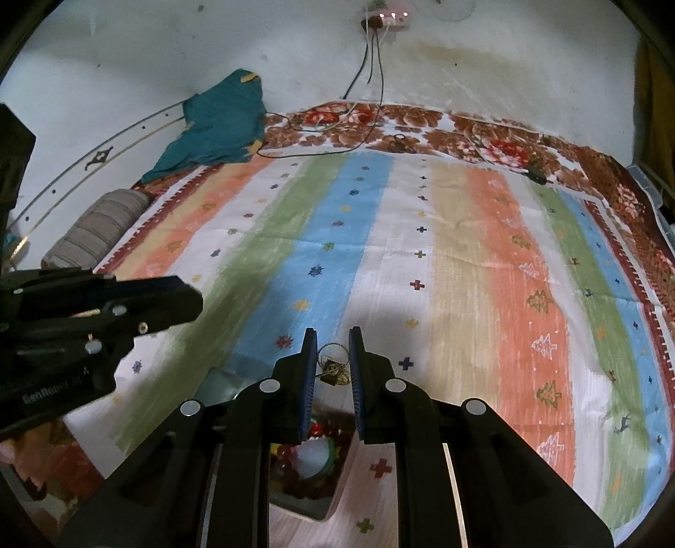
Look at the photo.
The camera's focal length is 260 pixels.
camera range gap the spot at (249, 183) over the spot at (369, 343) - 31 centimeters
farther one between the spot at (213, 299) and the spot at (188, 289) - The spot at (213, 299)
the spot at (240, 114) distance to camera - 81 centimeters
